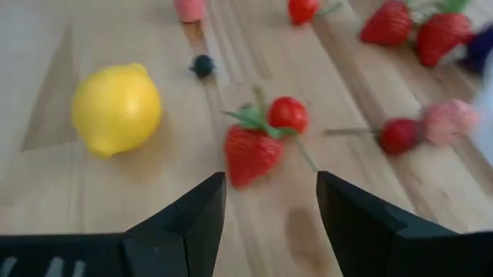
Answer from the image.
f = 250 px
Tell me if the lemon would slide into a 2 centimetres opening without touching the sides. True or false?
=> False
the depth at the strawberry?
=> The camera is 12.7 centimetres from the strawberry.
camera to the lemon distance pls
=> It's roughly 12.4 centimetres from the lens.
